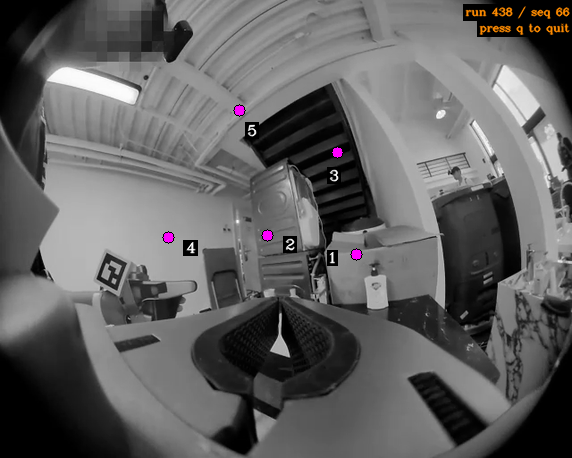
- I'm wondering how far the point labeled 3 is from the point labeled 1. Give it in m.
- Approx. 1.67 m
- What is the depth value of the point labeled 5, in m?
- Approx. 1.18 m
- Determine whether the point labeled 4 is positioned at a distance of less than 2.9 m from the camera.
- Yes
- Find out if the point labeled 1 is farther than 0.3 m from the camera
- Yes
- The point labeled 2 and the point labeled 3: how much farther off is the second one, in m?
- Approx. 0.49 m
